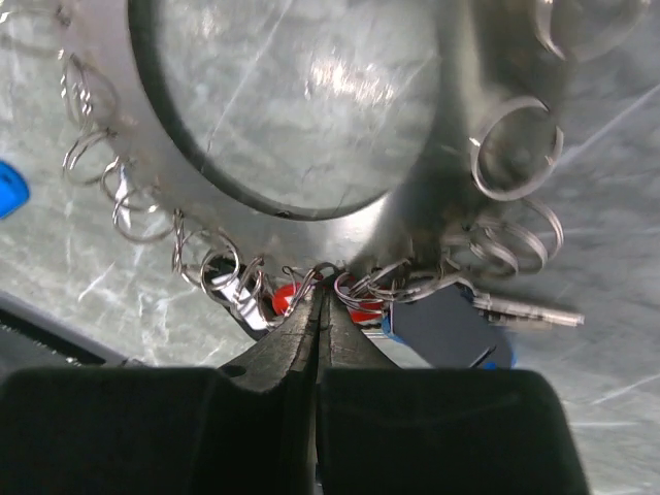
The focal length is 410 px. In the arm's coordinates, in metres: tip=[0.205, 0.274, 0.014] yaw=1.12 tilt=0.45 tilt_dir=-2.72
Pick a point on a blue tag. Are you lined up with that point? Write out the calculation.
Blue tag: at (17, 200)
Spot straight below the gripper: (326, 290)
Offset right in the image ≈ -0.149 m
Offset up in the image ≈ 0.014 m
Image right, in the arm's axes = (cos(yaw), sin(yaw)) = (cos(1.12), sin(1.12)) = (0.436, 0.900)
Image up, in the arm's axes = (-sin(yaw), cos(yaw)) = (-0.900, 0.436)
Move = offset right × image right + offset up × image up = -0.149 × (0.436, 0.900) + 0.014 × (-0.900, 0.436) = (-0.078, -0.128) m
Target = tip + move = (0.205, 0.274) + (-0.078, -0.128) = (0.127, 0.146) m
Distance to move = √((-0.078)² + (-0.128)²) = 0.150 m
Lined up (within 0.02 m)? 0.150 ≥ 0.02, so no
